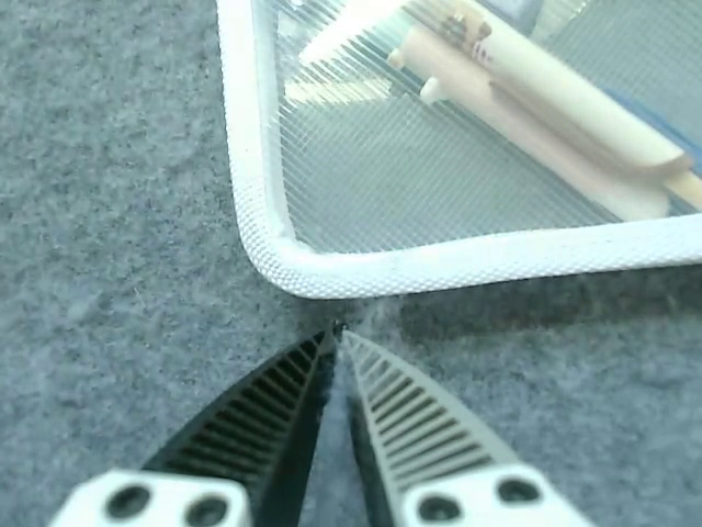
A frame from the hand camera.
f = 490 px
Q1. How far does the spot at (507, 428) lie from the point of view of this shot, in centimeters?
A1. Roughly 13.0 centimeters.

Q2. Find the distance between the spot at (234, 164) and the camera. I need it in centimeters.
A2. Roughly 14.1 centimeters.

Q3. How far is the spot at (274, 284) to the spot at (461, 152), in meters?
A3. Roughly 0.065 meters.

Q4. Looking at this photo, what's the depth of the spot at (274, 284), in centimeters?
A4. Roughly 14.3 centimeters.

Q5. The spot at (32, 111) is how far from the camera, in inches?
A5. Roughly 6.2 inches.

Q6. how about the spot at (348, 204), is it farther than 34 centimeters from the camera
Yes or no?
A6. No.

